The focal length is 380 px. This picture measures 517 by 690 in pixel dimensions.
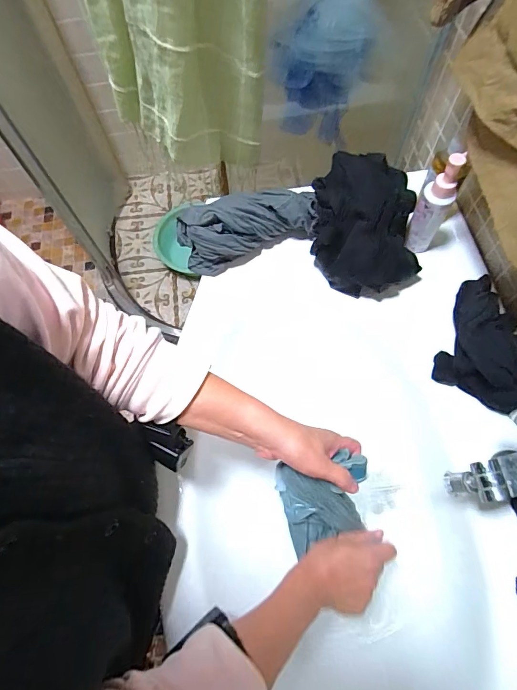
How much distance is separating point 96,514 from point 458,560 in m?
0.502

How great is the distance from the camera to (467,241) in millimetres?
611

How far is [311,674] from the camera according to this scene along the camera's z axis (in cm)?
47.3

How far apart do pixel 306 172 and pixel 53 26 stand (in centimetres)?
123.6

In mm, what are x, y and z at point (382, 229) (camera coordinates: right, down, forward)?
(172, -160, 529)

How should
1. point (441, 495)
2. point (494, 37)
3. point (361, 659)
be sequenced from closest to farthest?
point (494, 37) → point (361, 659) → point (441, 495)

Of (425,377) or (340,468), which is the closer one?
(340,468)

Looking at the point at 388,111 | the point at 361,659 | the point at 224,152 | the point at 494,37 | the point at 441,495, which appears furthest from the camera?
the point at 388,111

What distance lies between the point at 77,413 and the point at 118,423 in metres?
0.056

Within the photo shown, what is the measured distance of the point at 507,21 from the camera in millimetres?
363

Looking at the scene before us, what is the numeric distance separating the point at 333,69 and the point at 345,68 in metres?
0.020

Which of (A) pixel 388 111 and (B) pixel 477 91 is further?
(A) pixel 388 111

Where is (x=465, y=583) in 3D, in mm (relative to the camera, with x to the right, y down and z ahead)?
(280, 324, 518)

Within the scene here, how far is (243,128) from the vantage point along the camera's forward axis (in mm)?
623

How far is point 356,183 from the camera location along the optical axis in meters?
0.524

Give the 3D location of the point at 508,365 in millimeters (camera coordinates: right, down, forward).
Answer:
(302, 24, 461)

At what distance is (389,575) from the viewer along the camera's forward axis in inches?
21.84

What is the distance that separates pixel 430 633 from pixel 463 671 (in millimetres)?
47

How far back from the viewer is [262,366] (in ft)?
1.996

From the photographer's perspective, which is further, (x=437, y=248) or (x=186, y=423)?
(x=437, y=248)

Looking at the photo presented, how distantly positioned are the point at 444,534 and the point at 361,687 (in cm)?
22.5

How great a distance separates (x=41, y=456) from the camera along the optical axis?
233 millimetres

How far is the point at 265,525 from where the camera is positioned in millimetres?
588
